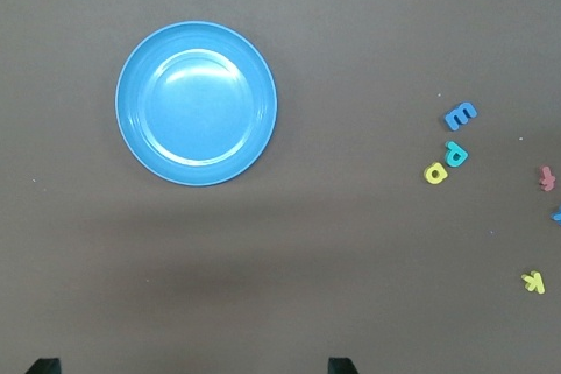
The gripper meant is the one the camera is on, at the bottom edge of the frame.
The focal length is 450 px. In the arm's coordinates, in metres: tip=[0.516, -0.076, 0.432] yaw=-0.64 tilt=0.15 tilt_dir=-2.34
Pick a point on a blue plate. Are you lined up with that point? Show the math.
Blue plate: pixel (196, 105)
Where the gripper would land: (222, 167)
Offset right in the image ≈ -0.032 m
Offset up in the image ≈ 0.078 m
Image right, in the arm's axes = (cos(yaw), sin(yaw)) = (cos(-0.64), sin(-0.64)) = (0.802, -0.597)
Image up, in the arm's axes = (-sin(yaw), cos(yaw)) = (0.597, 0.802)
Move = offset right × image right + offset up × image up = -0.032 × (0.802, -0.597) + 0.078 × (0.597, 0.802) = (0.021, 0.082) m
New position = tip + move = (0.516, -0.076) + (0.021, 0.082) = (0.537, 0.006) m
Distance to move = √(0.021² + 0.082²) = 0.085 m
Lined up (within 0.02 m)? 0.085 ≥ 0.02, so no
